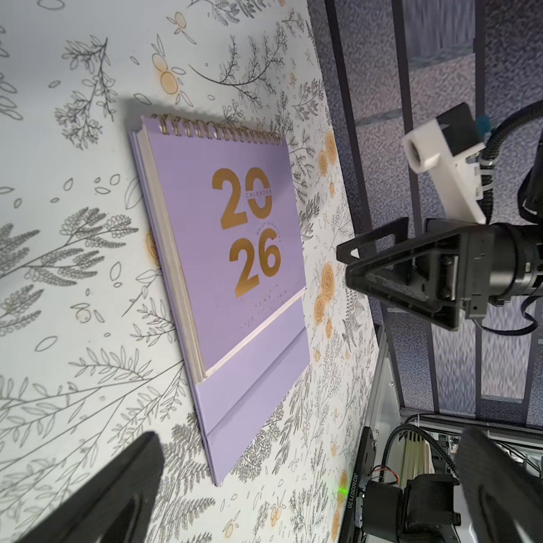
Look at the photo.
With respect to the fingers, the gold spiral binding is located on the left.
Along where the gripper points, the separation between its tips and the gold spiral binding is 14.0 centimetres.
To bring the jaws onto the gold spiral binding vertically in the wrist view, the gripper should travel 7.8 centimetres up.
